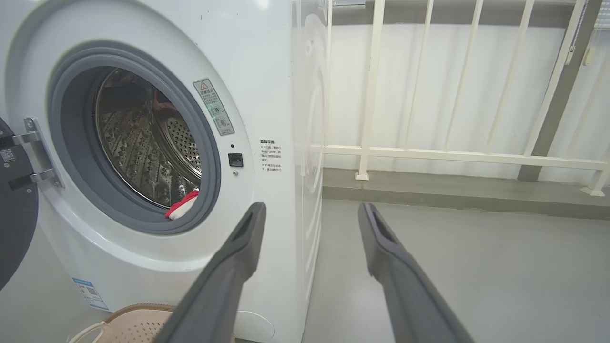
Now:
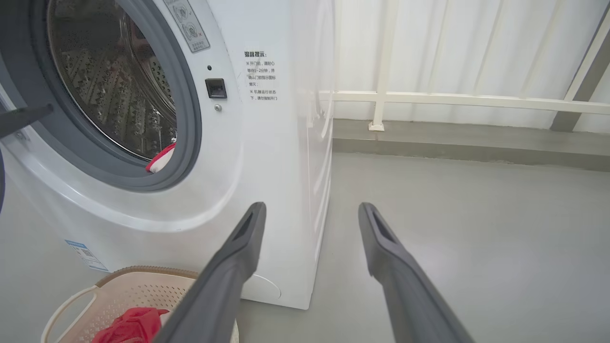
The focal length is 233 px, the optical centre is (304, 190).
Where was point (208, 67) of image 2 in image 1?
[231, 145]
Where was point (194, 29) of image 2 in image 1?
[224, 121]
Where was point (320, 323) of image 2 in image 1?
out of view
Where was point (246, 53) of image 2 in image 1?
[261, 140]
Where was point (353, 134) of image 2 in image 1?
[341, 182]
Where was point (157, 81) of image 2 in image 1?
[172, 137]
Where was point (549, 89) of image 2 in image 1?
[510, 146]
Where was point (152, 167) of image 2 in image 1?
[172, 215]
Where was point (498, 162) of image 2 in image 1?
[472, 209]
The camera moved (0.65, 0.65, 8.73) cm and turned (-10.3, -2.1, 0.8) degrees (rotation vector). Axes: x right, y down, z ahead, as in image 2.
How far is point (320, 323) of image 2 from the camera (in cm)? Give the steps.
Same point in image 1: out of view, so can't triangulate
Estimated depth ≈ 50.6 cm
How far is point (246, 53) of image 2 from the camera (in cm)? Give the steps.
Same point in image 1: (261, 140)
Lens distortion: small
Corrected for the turn = (261, 140) rotated by (10.3, 2.1, -0.8) degrees = (267, 95)
Shift in y = 95 − 53 = 42 px
Pixels from centre = 95 − 190 = -95 px
Depth = (focal length × move down − pixels from centre × move ahead) / shift = (233 × 0.65 − (-95) × 8.73) / 42 = (151.45 − (-829.35)) / 42 = 980.8 / 42 = 23.4 cm
